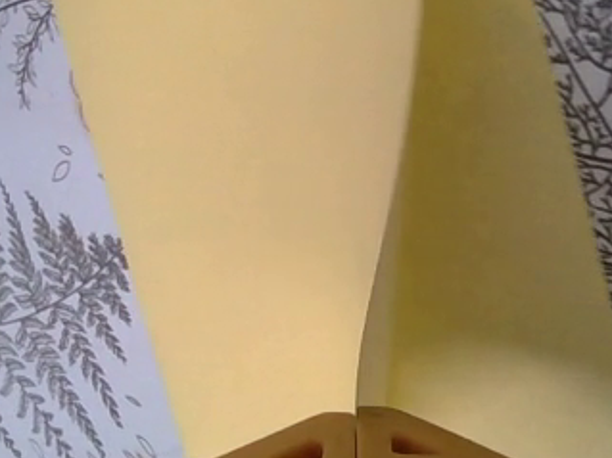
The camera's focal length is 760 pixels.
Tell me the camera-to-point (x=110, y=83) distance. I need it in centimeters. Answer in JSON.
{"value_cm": 15.1}
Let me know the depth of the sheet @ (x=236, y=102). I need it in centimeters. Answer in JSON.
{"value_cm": 12.9}
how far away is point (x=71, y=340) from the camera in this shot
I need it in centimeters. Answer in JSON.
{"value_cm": 19.6}
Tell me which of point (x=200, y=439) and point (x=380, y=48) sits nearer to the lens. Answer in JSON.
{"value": "point (x=380, y=48)"}
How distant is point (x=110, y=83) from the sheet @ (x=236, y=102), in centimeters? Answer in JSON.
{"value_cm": 3.6}
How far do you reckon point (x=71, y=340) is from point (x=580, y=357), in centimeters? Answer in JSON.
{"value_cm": 13.5}
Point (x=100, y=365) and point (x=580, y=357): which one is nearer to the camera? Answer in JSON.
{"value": "point (x=580, y=357)"}
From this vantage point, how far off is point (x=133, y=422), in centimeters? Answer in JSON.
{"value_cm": 18.8}
